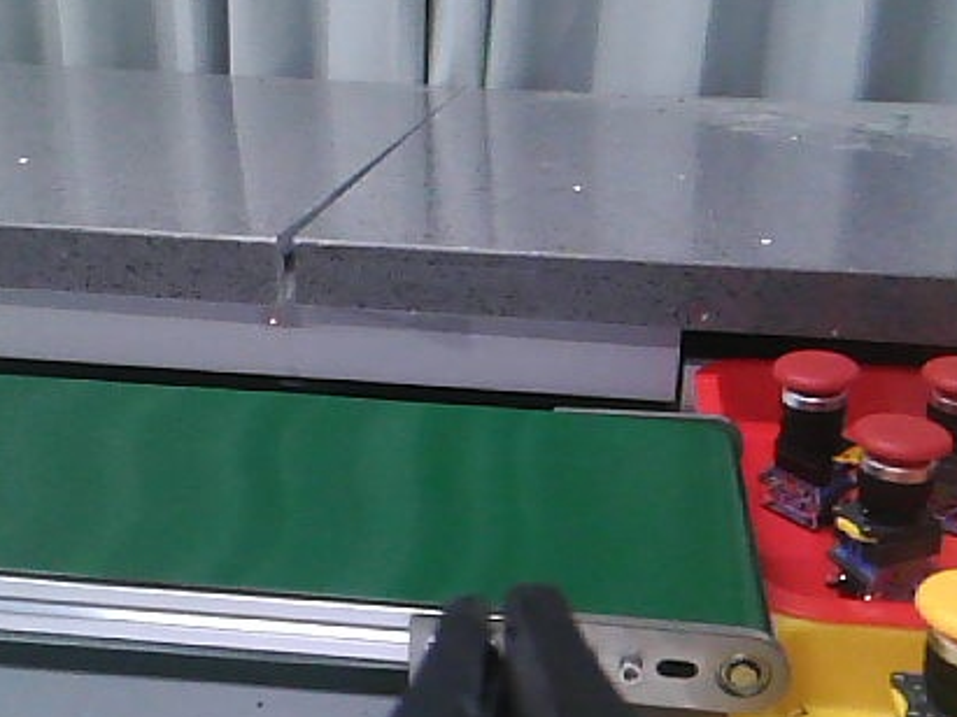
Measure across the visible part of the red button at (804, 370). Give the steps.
Real span ≈ 3.5 cm
Edges: (773, 366), (854, 379)
Span in pixels = √((854 − 773)² + (379 − 366)²) = 82 px
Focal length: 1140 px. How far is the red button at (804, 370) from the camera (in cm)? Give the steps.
Depth = focal length × real span ÷ span in pixels = 1140 × 3.5 ÷ 82 = 48.7 cm
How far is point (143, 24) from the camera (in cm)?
131.7
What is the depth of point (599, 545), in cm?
38.6
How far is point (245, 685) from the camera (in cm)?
42.9
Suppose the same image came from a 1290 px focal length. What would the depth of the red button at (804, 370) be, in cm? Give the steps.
Depth = focal length × real span ÷ span in pixels = 1290 × 3.5 ÷ 82 = 55.1 cm
